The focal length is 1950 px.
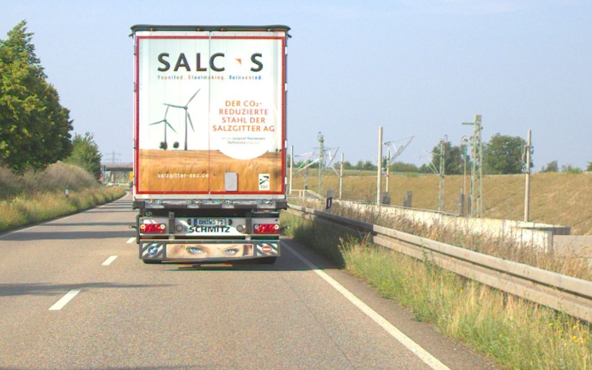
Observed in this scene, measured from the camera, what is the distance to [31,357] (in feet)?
55.0

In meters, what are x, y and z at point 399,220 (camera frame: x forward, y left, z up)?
(33.97, -1.80, -0.60)

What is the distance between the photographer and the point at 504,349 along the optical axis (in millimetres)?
16707

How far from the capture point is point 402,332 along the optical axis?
64.7 ft

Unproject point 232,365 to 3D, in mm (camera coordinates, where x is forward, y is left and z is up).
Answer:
(16184, 524, -1485)

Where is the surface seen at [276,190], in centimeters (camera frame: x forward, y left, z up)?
(3126, 31, -9)

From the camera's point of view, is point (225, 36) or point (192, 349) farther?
point (225, 36)

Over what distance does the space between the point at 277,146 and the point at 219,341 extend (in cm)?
1306

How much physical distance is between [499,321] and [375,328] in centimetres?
237

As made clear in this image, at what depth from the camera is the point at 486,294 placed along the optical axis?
68.4ft

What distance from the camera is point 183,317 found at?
2154 cm

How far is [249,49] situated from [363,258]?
3.98 m

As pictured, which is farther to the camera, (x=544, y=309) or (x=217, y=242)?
(x=217, y=242)

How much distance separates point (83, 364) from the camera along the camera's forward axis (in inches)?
635

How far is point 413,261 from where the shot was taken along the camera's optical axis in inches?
1075

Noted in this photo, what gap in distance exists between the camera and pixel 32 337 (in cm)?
1881

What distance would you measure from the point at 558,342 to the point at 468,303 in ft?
17.6

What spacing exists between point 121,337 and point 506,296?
14.1 feet

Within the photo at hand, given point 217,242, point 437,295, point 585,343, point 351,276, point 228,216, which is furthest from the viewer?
point 217,242

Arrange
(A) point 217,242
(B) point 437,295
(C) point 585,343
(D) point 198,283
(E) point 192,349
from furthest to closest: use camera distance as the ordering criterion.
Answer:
(A) point 217,242 > (D) point 198,283 > (B) point 437,295 > (E) point 192,349 > (C) point 585,343

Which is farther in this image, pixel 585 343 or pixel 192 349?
pixel 192 349

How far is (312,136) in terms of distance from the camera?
3127cm

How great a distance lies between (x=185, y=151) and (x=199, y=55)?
1.55 metres
